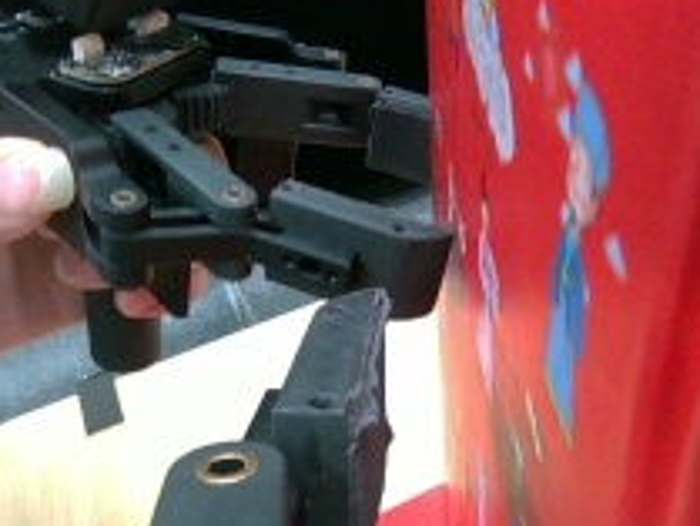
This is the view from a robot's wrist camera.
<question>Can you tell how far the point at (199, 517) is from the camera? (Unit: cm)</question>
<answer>6.5 centimetres</answer>
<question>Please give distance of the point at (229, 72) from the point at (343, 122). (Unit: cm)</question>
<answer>3.6 centimetres</answer>
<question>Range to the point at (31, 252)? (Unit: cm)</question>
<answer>26.0 centimetres</answer>
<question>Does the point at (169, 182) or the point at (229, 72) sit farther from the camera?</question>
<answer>the point at (229, 72)</answer>
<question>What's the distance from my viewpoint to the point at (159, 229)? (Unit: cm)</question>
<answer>16.2 centimetres</answer>
